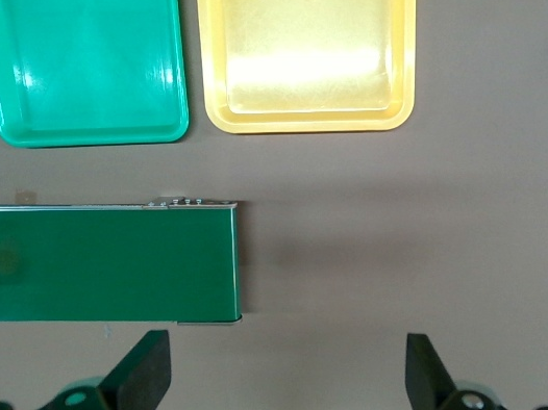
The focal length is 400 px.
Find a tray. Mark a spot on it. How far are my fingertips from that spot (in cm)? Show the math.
Where the fingertips would meet: pixel (291, 343), depth ≈ 16.4 cm
Tray: pixel (307, 25), depth ≈ 51.5 cm
Ahead = object depth - fingertip depth = 51.5 - 16.4 = 35.1 cm
Right of the fingertips ≈ -0.3 cm
Down from the fingertips ≈ -27.9 cm
Total distance = sqrt(ahead^2 + right^2 + down^2) = sqrt(35.1^2 + (-0.3)^2 + (-27.9)^2) = 44.8 cm
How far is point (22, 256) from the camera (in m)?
0.504
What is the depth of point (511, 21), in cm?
51.2
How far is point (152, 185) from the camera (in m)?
0.556
